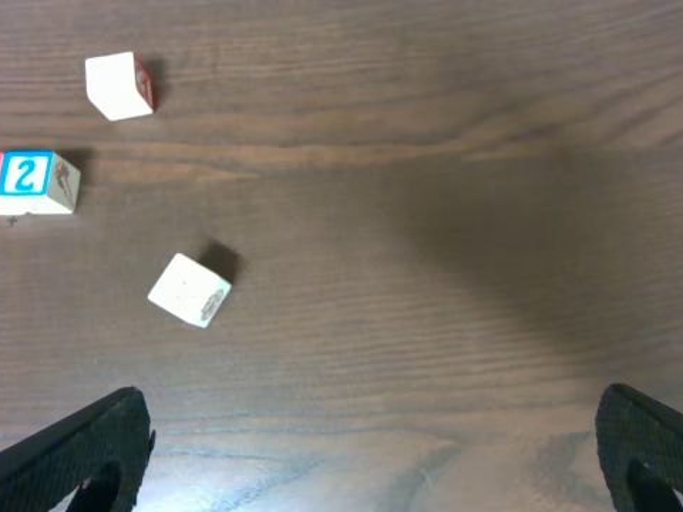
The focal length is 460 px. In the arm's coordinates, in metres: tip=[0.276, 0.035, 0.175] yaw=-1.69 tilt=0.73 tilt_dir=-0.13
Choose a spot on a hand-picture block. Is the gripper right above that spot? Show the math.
Hand-picture block: pixel (14, 182)
Where the gripper would land: (362, 406)
Gap right in the image ≈ -0.208 m
Gap up in the image ≈ 0.124 m
Image right, in the arm's axes = (cos(yaw), sin(yaw)) = (cos(-1.69), sin(-1.69)) = (-0.119, -0.993)
Image up, in the arm's axes = (-sin(yaw), cos(yaw)) = (0.993, -0.119)
Move = gap right × image right + gap up × image up = -0.208 × (-0.119, -0.993) + 0.124 × (0.993, -0.119) = (0.148, 0.192) m
New position = tip + move = (0.276, 0.035) + (0.148, 0.192) = (0.424, 0.227) m
Distance to move = √(0.148² + 0.192²) = 0.242 m
Lined up (within 0.02 m)? 0.242 ≥ 0.02, so no
